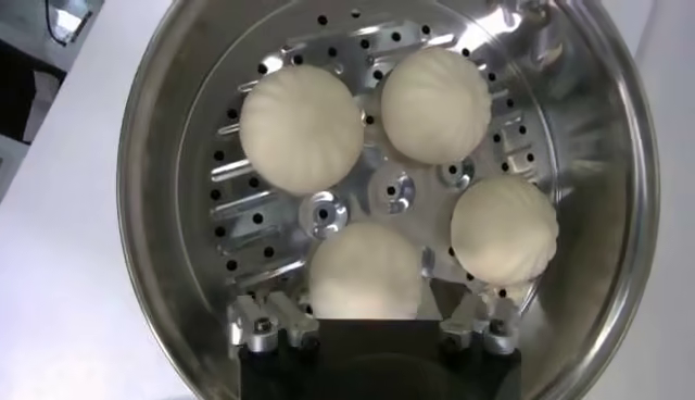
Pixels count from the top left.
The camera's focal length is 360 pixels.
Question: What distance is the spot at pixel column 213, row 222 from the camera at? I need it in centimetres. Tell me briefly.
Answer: Roughly 22.2cm from the viewpoint.

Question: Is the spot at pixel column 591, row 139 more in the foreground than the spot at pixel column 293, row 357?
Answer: No

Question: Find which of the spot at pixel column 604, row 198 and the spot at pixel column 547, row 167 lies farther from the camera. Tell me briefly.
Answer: Farther: the spot at pixel column 547, row 167

